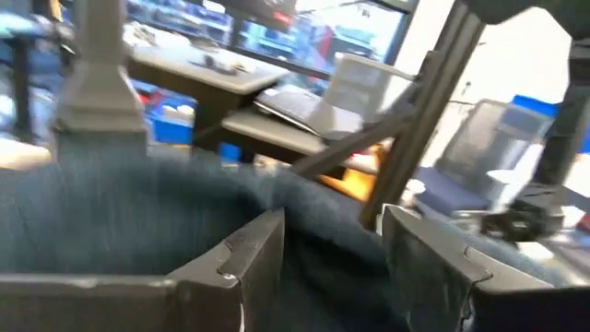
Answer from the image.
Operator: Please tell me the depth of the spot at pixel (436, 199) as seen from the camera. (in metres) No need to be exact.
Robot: 1.75 m
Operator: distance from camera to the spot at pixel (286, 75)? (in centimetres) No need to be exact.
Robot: 101 cm
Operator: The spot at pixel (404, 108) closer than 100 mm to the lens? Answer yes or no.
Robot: No
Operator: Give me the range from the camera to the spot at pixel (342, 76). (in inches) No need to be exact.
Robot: 54 in
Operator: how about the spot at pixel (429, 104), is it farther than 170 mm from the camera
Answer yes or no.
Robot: Yes
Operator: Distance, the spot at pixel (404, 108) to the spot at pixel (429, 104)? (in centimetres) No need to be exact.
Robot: 3 cm
